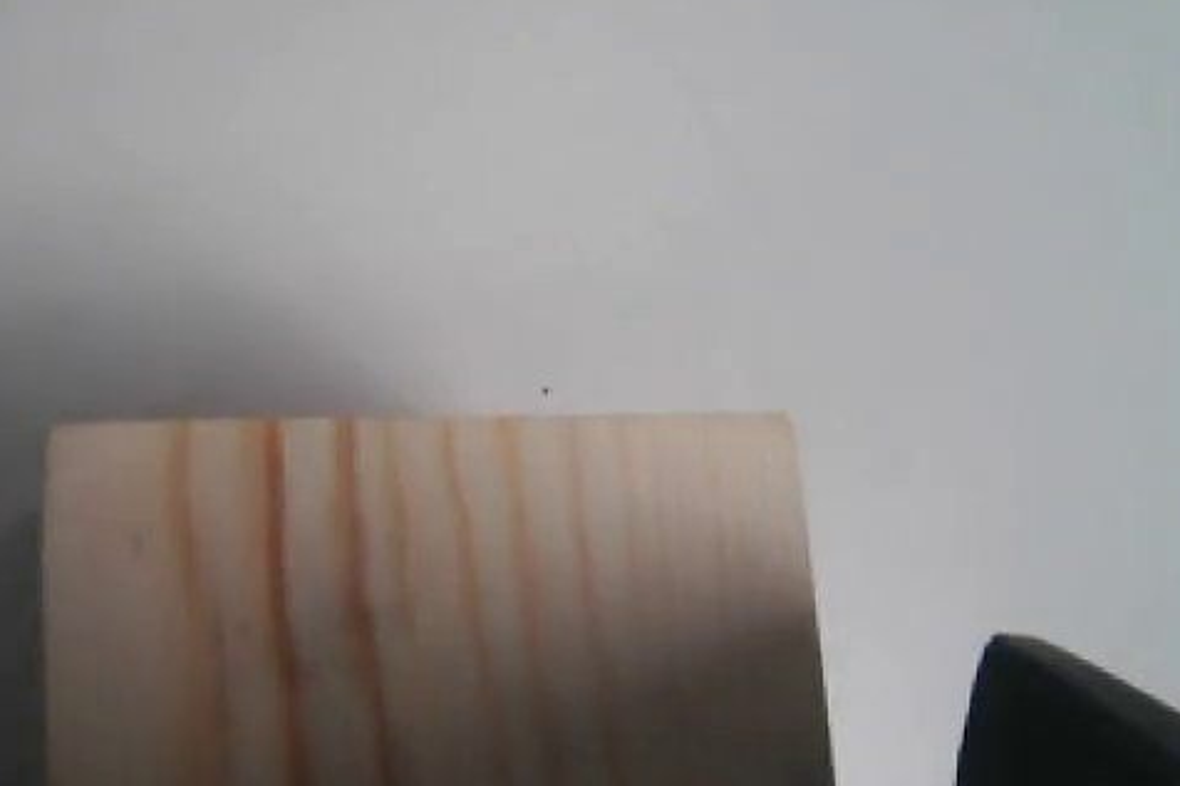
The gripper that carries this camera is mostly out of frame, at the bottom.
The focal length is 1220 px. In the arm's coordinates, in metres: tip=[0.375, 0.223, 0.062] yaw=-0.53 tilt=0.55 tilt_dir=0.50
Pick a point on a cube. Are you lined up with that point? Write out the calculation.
Cube: at (405, 588)
Going straight down, the gripper lands at: (467, 781)
Offset right in the picture ≈ -0.008 m
Offset up in the picture ≈ 0.018 m
Picture right, in the arm's axes = (cos(yaw), sin(yaw)) = (cos(-0.53), sin(-0.53)) = (0.863, -0.506)
Picture up, in the arm's axes = (-sin(yaw), cos(yaw)) = (0.506, 0.863)
Move = offset right × picture right + offset up × picture up = -0.008 × (0.863, -0.506) + 0.018 × (0.506, 0.863) = (0.002, 0.020) m
New position = tip + move = (0.375, 0.223) + (0.002, 0.020) = (0.377, 0.243) m
Length of the move = √(0.002² + 0.020²) = 0.02010 m
Lined up (within 0.02 m)? 0.02010 ≥ 0.02, so no
